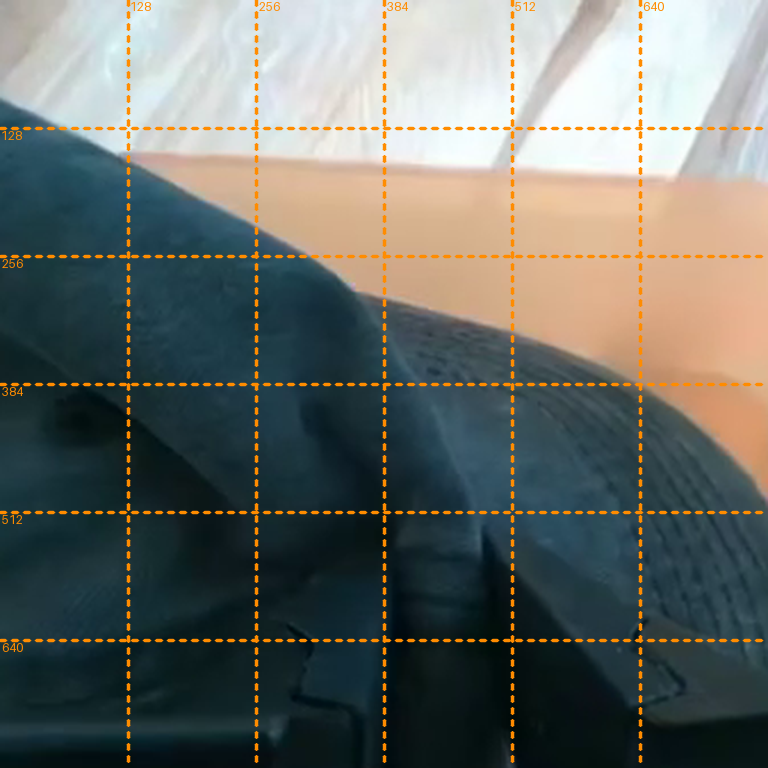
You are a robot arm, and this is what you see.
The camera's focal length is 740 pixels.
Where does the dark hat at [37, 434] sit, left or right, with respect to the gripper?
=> left
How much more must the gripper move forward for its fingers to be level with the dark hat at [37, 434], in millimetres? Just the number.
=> 11
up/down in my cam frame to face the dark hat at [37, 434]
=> up
